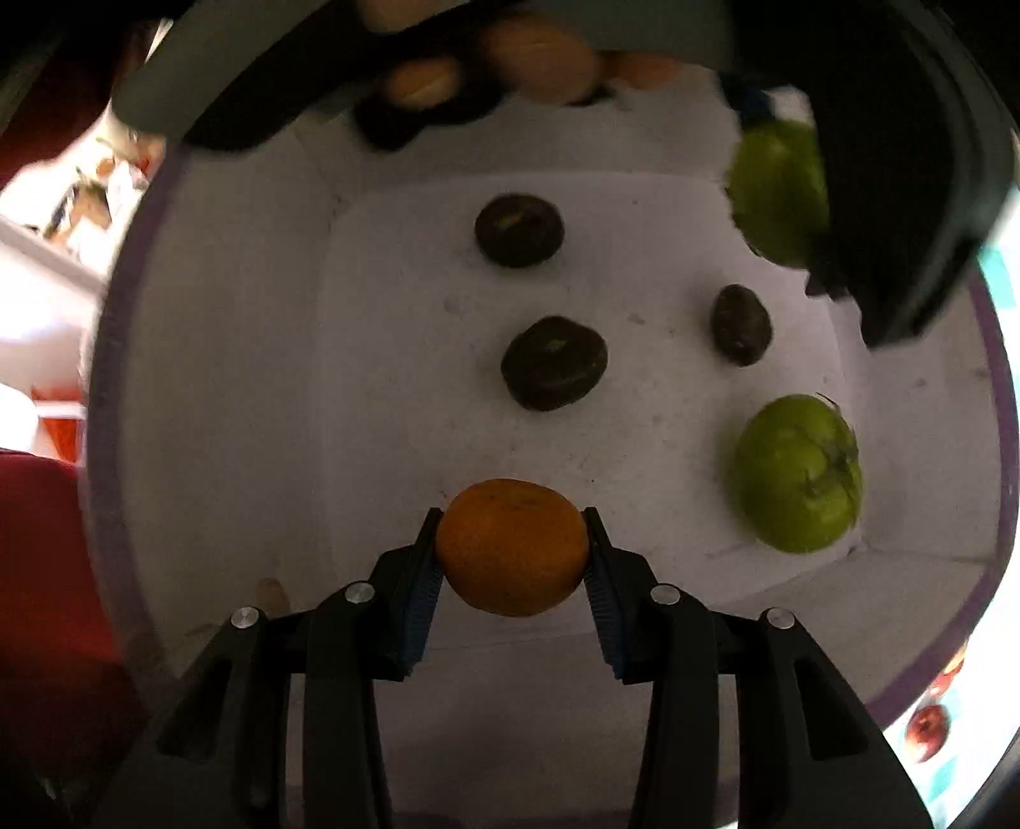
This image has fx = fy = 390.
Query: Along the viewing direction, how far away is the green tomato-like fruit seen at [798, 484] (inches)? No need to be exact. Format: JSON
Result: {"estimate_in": 4}
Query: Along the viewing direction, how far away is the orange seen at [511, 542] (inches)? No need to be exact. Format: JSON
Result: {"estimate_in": 4}
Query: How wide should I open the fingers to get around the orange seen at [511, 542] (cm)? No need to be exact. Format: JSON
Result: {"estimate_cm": 4}
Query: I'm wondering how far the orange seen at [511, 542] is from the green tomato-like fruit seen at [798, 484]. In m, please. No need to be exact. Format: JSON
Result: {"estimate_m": 0.10}
